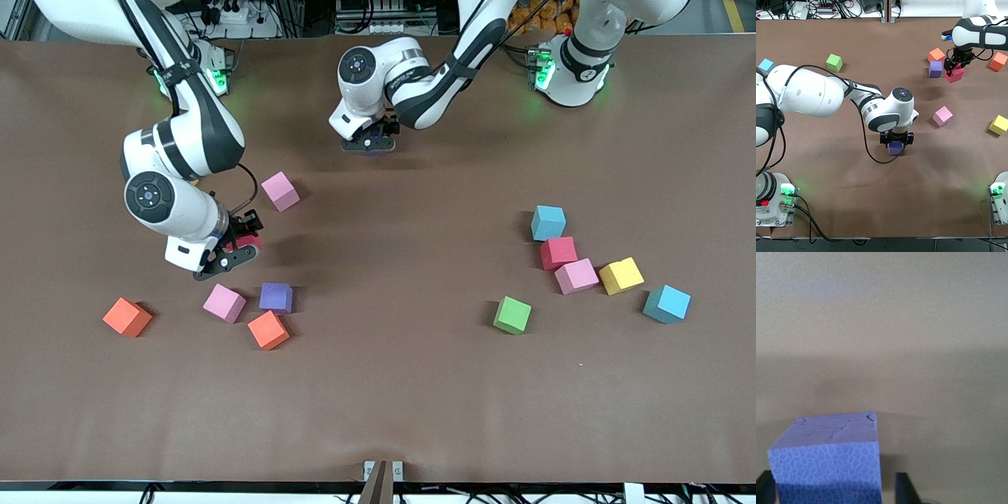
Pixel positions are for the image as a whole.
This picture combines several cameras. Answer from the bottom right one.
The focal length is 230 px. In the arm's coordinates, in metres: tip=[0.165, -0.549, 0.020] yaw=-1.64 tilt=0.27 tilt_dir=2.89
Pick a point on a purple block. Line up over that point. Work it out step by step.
Purple block: at (827, 483)
Going straight down, the gripper lands at: (835, 486)
Error right in the picture ~ 0.001 m
Error up in the picture ~ 0.031 m
Picture right, in the arm's axes = (cos(yaw), sin(yaw)) = (cos(-1.64), sin(-1.64)) = (-0.069, -0.998)
Picture up, in the arm's axes = (-sin(yaw), cos(yaw)) = (0.998, -0.069)
Move = error right * picture right + error up * picture up = 0.001 * (-0.069, -0.998) + 0.031 * (0.998, -0.069) = (0.031, -0.003) m
Goal = tip + move = (0.165, -0.549) + (0.031, -0.003) = (0.196, -0.552) m
Distance to move = sqrt(0.031**2 + (-0.003)**2) = 0.031 m
Already lined up (within 0.02 m)? 0.031 >= 0.02, so no
